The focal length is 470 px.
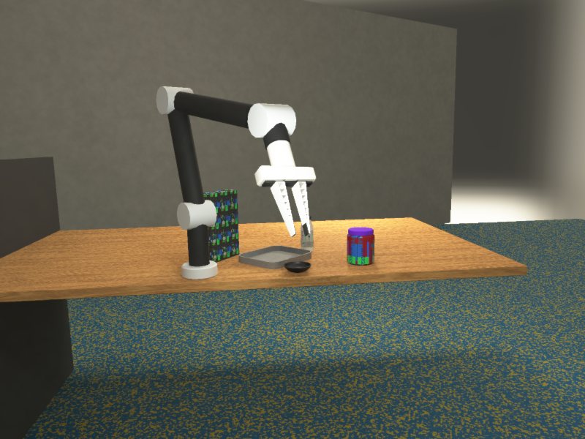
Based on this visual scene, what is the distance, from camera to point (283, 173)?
3.493 ft

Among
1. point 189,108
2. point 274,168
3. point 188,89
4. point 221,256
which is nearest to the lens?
point 274,168

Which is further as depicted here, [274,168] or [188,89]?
[188,89]

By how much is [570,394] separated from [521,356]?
14.46 inches

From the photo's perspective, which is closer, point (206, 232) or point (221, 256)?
point (206, 232)

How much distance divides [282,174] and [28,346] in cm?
144.5

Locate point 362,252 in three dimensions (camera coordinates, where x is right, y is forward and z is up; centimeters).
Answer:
(21.8, 147.7, -10.2)

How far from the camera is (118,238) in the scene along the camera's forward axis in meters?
2.02

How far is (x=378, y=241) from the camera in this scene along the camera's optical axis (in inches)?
72.68

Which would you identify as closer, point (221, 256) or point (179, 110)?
point (179, 110)

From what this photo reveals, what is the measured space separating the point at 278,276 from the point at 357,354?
126.5 centimetres

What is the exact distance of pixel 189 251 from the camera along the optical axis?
138.7cm

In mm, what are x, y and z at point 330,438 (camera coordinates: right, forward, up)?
(141, 1770, -820)

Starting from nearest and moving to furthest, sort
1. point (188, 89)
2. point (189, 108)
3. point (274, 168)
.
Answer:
point (274, 168), point (189, 108), point (188, 89)

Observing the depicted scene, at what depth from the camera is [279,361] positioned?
7.890 ft

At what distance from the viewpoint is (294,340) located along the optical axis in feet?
8.73

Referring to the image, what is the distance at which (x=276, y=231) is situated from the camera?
6.911ft

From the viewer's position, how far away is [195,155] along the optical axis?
1.39 metres

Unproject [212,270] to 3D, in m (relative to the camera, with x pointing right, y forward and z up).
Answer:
(-0.234, 1.384, -0.149)

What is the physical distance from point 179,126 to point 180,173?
138 millimetres

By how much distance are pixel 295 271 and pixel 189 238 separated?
32.5 centimetres

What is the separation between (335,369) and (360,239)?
3.517 ft

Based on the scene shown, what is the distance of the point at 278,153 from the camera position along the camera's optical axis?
1.08 m
